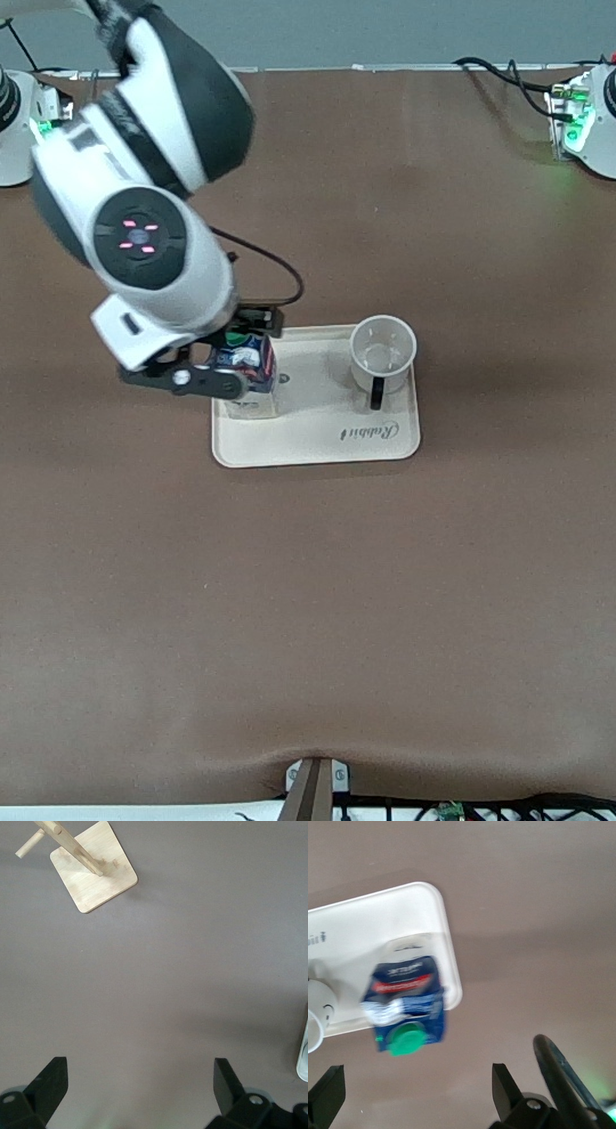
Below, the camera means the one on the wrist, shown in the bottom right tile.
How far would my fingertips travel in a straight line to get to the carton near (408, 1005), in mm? 66 mm.
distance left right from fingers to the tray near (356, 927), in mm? Left by 107 mm.
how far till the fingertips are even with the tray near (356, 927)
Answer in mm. 234 mm.
